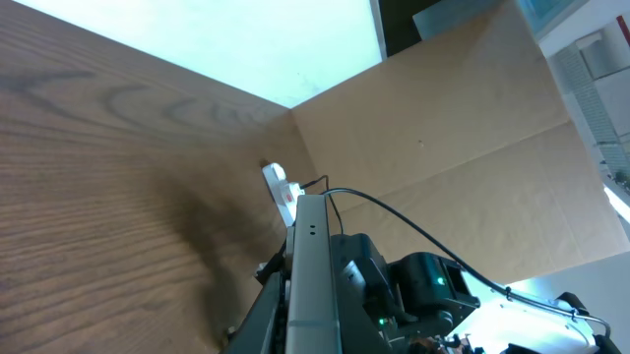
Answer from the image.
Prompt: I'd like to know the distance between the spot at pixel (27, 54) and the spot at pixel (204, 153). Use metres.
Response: 0.259

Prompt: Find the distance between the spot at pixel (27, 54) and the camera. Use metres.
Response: 0.316

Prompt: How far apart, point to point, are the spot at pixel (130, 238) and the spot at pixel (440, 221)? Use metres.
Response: 0.924

